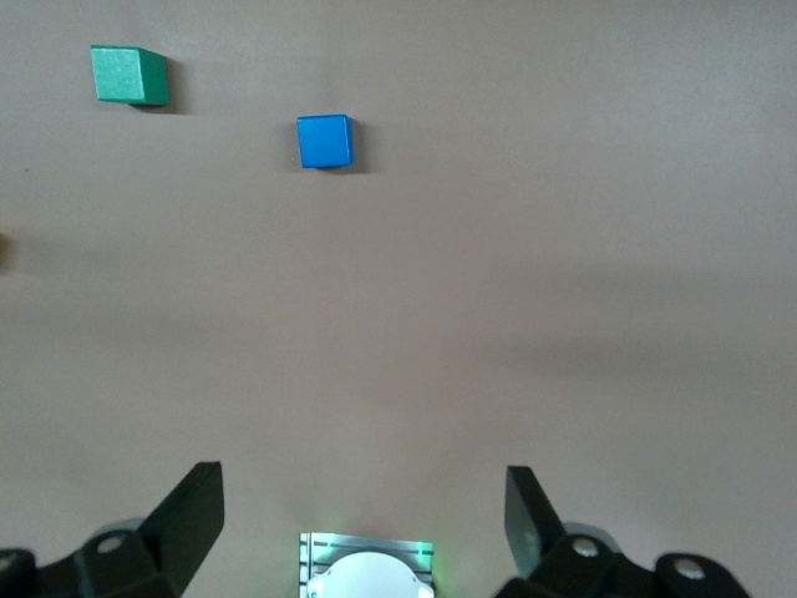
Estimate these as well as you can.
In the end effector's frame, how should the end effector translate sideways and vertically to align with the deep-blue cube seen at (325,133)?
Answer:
left by 6.2 cm and up by 18.9 cm
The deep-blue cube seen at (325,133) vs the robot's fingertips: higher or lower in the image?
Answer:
higher
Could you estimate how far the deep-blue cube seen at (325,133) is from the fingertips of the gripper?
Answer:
39.8 cm
